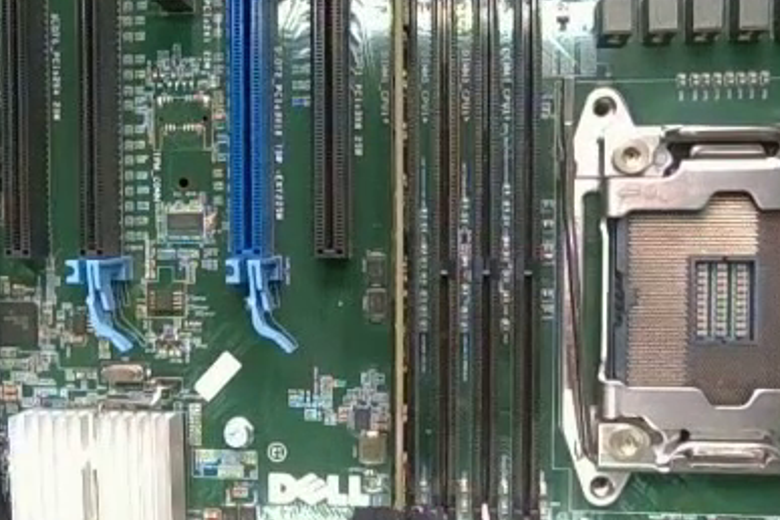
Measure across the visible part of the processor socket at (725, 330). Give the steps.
Actual size ≈ 8.3 cm
Edges: (725, 127), (725, 472)
Size in the image = 472 - 127 = 345 px
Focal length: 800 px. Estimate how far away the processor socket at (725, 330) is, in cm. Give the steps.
Distance from the camera = focal length * actual size / size in the image = 800 * 8.3 / 345 = 19.2 cm
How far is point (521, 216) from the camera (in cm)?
19.5
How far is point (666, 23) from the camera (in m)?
0.186
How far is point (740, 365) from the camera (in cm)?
19.1
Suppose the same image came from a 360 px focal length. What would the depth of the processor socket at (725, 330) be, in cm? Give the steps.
Distance from the camera = focal length * actual size / size in the image = 360 * 8.3 / 345 = 8.7 cm
